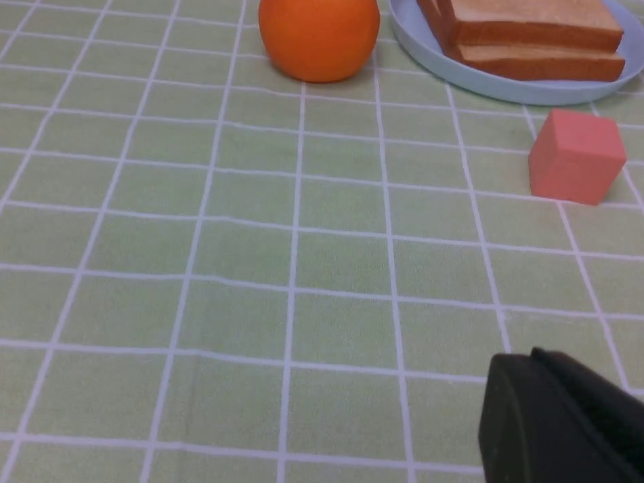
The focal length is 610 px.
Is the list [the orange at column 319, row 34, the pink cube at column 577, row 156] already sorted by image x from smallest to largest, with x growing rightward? yes
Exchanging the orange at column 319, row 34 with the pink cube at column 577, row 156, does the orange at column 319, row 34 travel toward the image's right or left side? right
